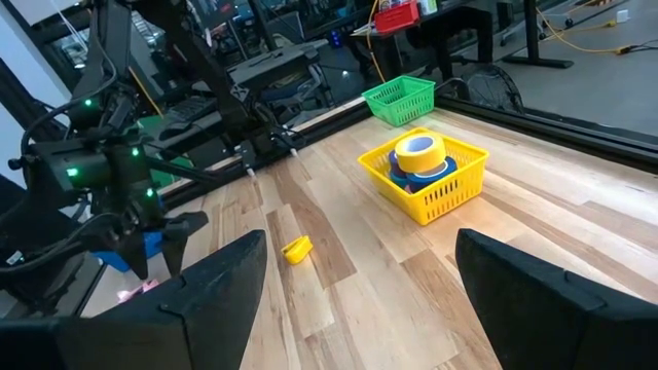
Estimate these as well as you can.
Input: in the photo, does the yellow basket at [426, 205] have to go down or up to get to the green basket at [405, 107]?
Output: up
Input: Would getting the green basket at [405, 107] to the yellow tape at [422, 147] involve moving it closer to the camera or farther from the camera?
Output: closer
Input: In the photo, compared with the yellow basket at [426, 205], is the yellow tape down or up?
Output: up
Input: Is the yellow tape too wide for the robot's fingers, which open to 10 centimeters?
Output: no
